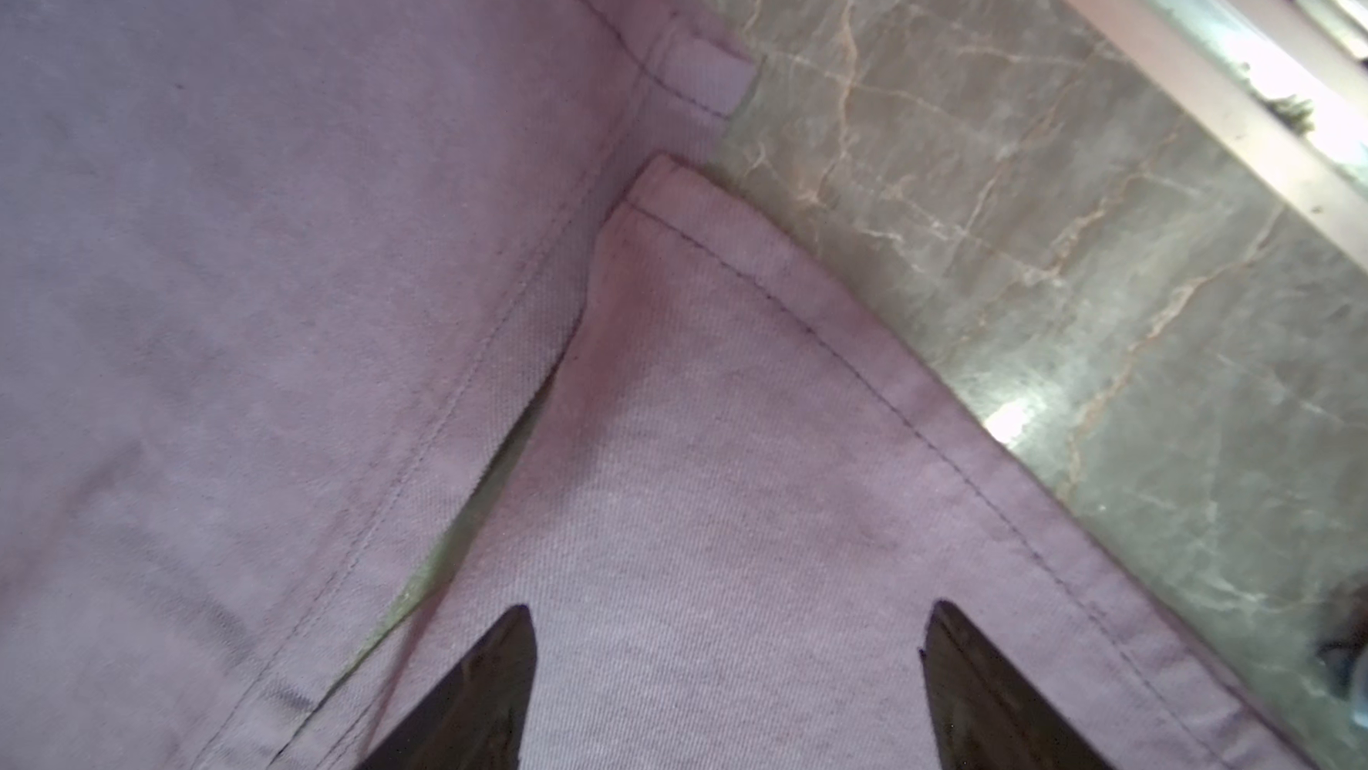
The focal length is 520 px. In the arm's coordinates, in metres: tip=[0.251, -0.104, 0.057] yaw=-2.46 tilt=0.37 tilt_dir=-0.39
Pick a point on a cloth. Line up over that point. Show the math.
Cloth: pixel (333, 109)
Spot straight below the gripper: (748, 519)
Gap right in the picture ≈ -0.111 m
Gap up in the picture ≈ 0.101 m
Picture right, in the arm's axes = (cos(yaw), sin(yaw)) = (cos(-2.46), sin(-2.46)) = (-0.777, -0.630)
Picture up, in the arm's axes = (-sin(yaw), cos(yaw)) = (0.630, -0.777)
Move = gap right × picture right + gap up × picture up = -0.111 × (-0.777, -0.630) + 0.101 × (0.630, -0.777) = (0.150, -0.009) m
New position = tip + move = (0.251, -0.104) + (0.150, -0.009) = (0.401, -0.113) m
Distance to move = √(0.150² + (-0.009)²) = 0.150 m
Already lined up (within 0.02 m)? 0.150 ≥ 0.02, so no
